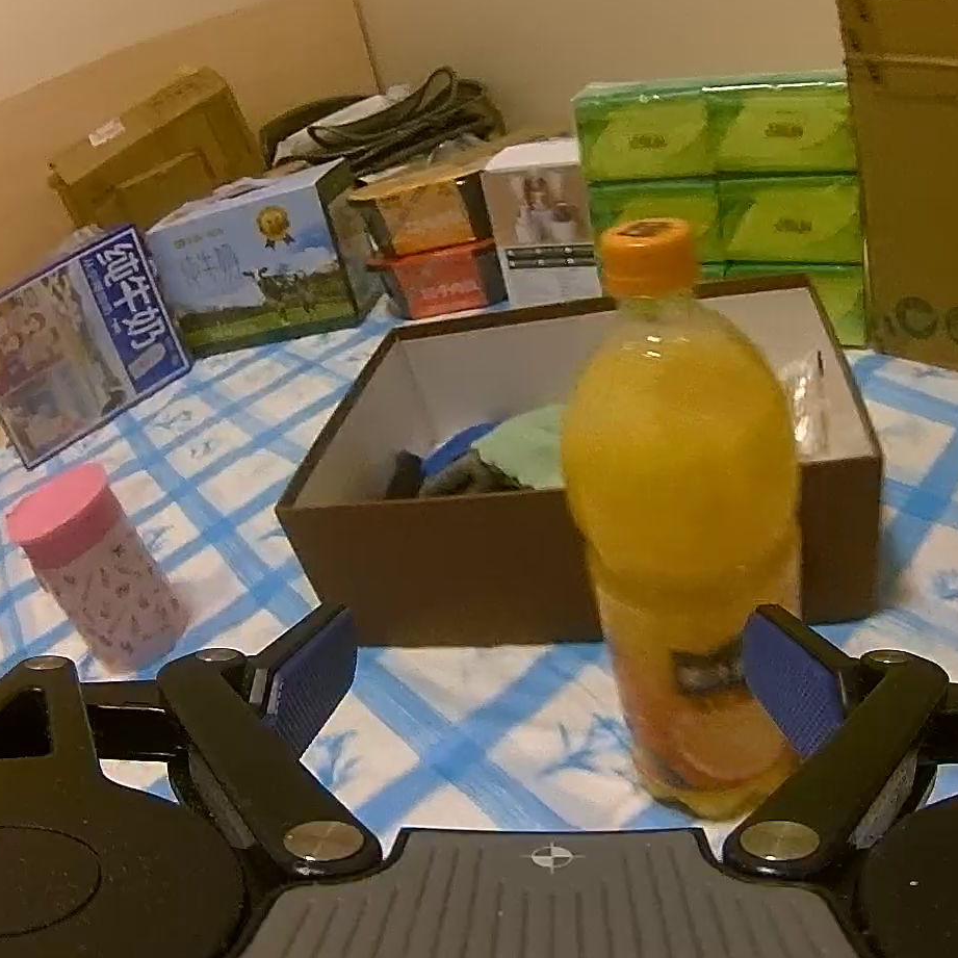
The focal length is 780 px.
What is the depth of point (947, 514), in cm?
47.8
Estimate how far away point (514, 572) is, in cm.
43.1
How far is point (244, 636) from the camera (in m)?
0.519
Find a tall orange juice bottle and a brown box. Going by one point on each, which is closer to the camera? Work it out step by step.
Tall orange juice bottle: at (682, 479), depth: about 25.2 cm
Brown box: at (185, 140), depth: about 140.6 cm
Compare the depths: 25.2 < 140.6
Closer: tall orange juice bottle
